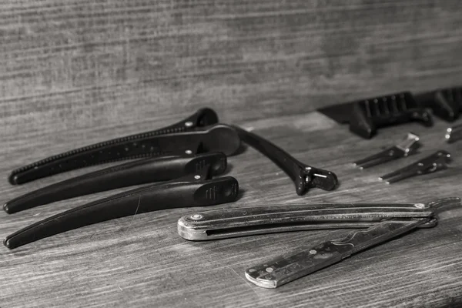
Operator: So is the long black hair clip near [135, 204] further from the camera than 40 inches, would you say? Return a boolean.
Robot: false
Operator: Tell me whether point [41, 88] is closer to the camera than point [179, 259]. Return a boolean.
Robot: false
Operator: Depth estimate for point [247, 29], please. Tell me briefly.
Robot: 22.6 inches, roughly.
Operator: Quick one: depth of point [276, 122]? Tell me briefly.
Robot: Maybe 23.4 inches.
